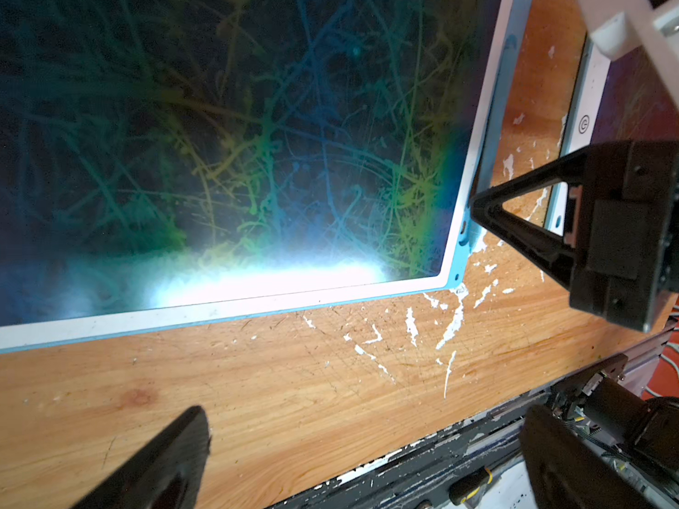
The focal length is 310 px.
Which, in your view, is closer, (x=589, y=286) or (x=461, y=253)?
(x=589, y=286)

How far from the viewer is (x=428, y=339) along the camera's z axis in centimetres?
24.4

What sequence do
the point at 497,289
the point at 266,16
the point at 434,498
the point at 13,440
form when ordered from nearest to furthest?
the point at 266,16, the point at 13,440, the point at 497,289, the point at 434,498

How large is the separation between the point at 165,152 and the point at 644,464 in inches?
22.56

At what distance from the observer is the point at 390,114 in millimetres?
160

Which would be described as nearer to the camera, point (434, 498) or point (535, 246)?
point (535, 246)

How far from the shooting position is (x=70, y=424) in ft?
0.51

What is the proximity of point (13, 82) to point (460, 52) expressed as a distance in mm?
189

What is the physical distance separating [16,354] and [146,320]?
0.152 ft

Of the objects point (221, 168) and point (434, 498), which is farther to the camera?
point (434, 498)

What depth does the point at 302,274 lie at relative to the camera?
0.17 meters

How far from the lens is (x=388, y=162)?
0.557 feet

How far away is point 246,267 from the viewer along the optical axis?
0.16 m

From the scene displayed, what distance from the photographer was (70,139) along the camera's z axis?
0.12 metres

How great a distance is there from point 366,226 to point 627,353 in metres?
0.57

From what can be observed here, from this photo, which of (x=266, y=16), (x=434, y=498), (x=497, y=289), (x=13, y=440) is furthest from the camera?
(x=434, y=498)

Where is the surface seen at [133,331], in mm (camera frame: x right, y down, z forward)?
(-93, 33, 148)

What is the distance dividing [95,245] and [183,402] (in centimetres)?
9.0

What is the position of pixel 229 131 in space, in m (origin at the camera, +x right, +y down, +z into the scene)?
(-0.046, -0.049, 0.134)

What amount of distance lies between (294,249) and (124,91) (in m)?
0.09

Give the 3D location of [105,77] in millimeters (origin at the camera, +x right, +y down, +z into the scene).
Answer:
(-82, -59, 114)

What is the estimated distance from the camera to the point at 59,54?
0.11 meters

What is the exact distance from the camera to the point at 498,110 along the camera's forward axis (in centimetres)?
18.9
